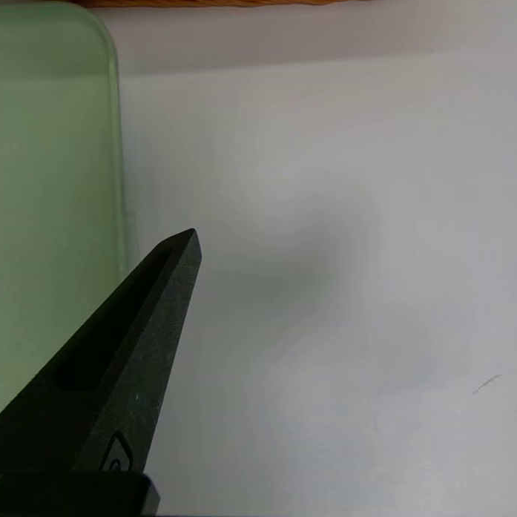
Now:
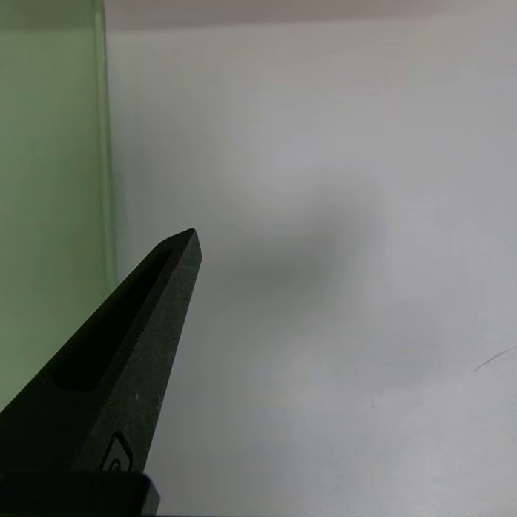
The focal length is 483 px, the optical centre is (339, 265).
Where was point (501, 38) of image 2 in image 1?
[492, 73]
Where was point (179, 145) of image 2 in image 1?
[188, 181]
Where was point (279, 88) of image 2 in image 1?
[281, 126]
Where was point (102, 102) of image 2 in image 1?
[116, 143]
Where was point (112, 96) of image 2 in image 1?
[124, 137]
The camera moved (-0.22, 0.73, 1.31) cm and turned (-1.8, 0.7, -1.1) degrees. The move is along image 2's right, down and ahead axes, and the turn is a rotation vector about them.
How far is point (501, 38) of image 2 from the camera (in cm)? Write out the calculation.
Match in image 1: (492, 73)
Lens distortion: small
Without the rotation = (492, 73) rotated by (1.8, -0.7, 1.1) degrees = (491, 59)
Shift in y = 59 - 38 = 21 px
Pixels from centre = 59 - 265 = -206 px
Depth = (focal length × move down - pixels from centre × move ahead) / shift = (483 × 0.73 - (-206) × 1.31) / 21 = (352.59 - (-269.86)) / 21 = 622.45 / 21 = 29.6 cm
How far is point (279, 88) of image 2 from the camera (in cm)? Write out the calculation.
Match in image 1: (281, 126)
Lens distortion: small
Without the rotation = (281, 126) rotated by (1.8, -0.7, 1.1) degrees = (277, 108)
Shift in y = 108 - 88 = 20 px
Pixels from centre = 108 - 265 = -157 px
Depth = (focal length × move down - pixels from centre × move ahead) / shift = (483 × 0.73 - (-157) × 1.31) / 20 = (352.59 - (-205.67)) / 20 = 558.26 / 20 = 27.9 cm
